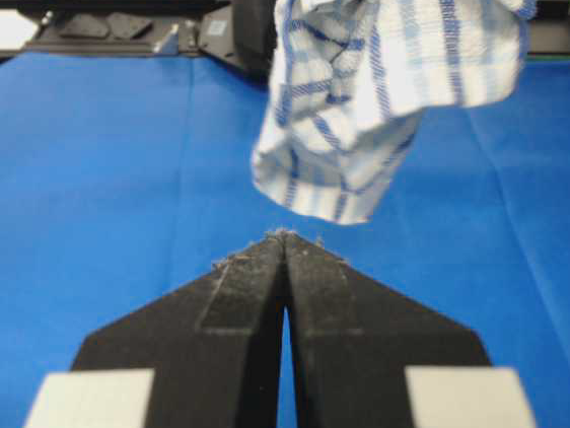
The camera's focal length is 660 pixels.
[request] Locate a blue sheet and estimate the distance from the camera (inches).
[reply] (89, 173), 23.2 in
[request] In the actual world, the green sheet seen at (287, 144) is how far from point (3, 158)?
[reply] can't see any green sheet
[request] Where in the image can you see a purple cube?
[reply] no purple cube in this image
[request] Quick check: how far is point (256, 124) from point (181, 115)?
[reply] 3.0 in
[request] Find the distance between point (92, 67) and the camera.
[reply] 29.1 in
